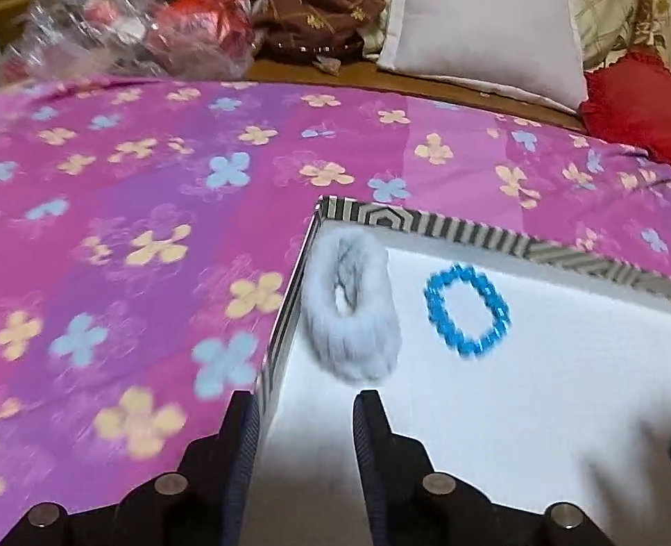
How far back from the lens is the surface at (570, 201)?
0.348 meters
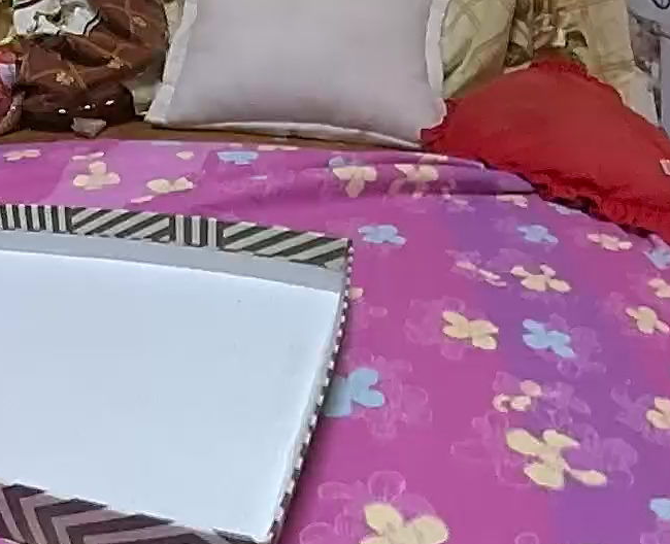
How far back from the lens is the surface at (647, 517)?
0.256 meters
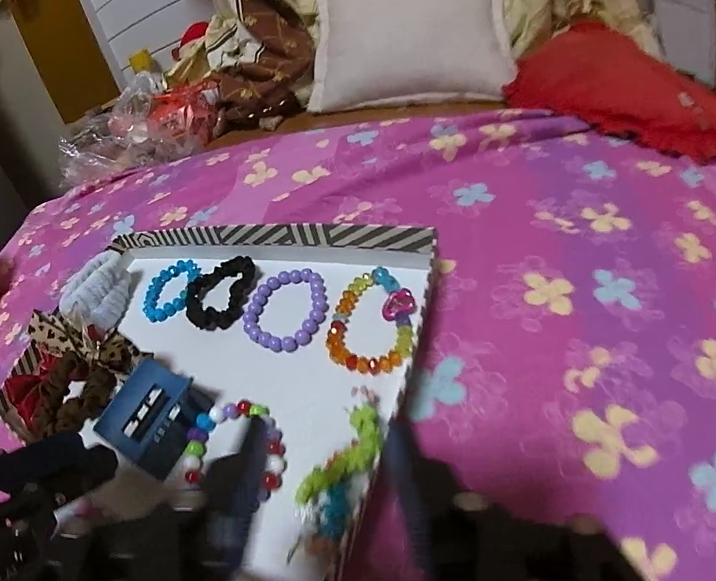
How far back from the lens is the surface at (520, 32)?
0.634 meters
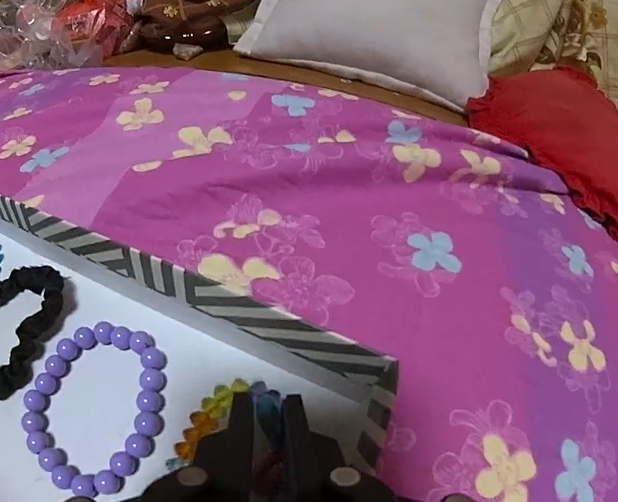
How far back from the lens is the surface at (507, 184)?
0.292 meters
